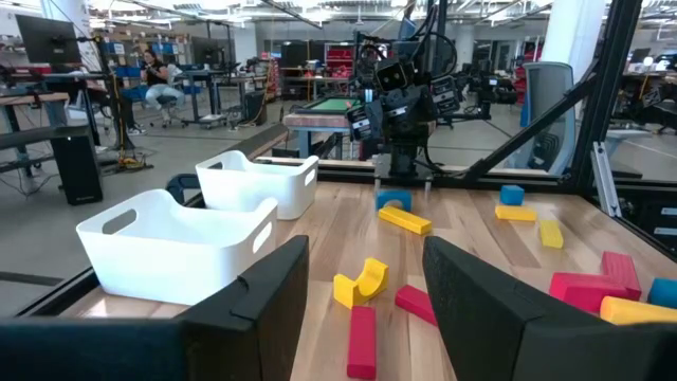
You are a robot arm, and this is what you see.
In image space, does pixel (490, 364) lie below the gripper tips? yes
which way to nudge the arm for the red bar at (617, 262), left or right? right
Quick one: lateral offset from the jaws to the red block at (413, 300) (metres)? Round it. 0.07 m to the right
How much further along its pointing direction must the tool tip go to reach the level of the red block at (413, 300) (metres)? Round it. 0.20 m
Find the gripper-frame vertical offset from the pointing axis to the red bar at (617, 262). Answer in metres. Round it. 0.16 m down
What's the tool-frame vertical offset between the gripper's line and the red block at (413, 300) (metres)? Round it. 0.17 m down
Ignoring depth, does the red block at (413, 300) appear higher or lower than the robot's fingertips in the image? lower
